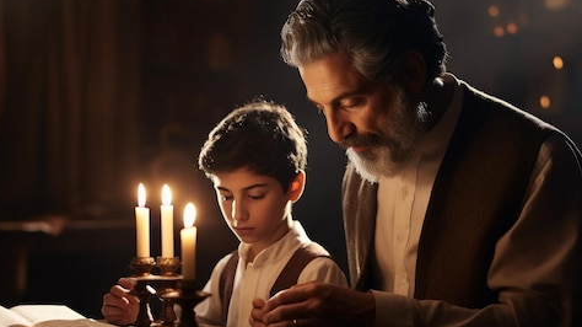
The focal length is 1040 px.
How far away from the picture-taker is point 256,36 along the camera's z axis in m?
7.44

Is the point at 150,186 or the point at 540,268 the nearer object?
the point at 540,268

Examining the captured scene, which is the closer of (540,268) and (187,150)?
(540,268)

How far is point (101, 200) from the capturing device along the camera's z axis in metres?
6.73

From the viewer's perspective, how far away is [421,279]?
9.47 ft

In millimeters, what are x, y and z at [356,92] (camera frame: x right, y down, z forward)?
(179, -193, 2830)

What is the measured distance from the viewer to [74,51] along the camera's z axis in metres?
6.78

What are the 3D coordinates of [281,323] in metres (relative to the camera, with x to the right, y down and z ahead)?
(-0.02, 0.37, 2.39)

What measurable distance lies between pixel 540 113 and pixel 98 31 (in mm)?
2917

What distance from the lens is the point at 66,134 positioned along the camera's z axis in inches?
267

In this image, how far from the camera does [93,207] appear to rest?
6681mm

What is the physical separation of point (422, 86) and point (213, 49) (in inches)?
178

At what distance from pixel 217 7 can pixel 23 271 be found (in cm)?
238

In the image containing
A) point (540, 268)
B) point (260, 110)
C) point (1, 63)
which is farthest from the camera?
point (1, 63)

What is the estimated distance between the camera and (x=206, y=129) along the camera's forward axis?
737cm

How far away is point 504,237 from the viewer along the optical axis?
274cm

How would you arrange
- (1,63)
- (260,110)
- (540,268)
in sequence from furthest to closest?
(1,63)
(260,110)
(540,268)

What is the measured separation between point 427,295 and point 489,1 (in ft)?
14.6

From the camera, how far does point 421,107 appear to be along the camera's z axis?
2.99 meters

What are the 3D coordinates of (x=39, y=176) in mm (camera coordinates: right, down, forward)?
(-1637, 84, 6769)

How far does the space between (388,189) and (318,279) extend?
377mm

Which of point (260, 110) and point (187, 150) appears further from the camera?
point (187, 150)

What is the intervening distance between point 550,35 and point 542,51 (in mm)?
113
